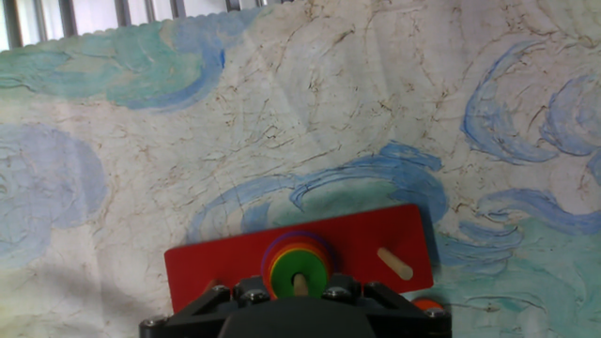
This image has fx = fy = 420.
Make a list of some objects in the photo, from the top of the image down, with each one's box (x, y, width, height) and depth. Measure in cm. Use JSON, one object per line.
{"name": "red wooden peg board", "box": [165, 205, 268, 108], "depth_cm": 29.6}
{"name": "orange ring", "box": [264, 242, 69, 57], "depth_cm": 27.2}
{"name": "green ring", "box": [270, 250, 59, 48], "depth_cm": 26.0}
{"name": "orange ring", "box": [411, 298, 32, 13], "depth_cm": 29.8}

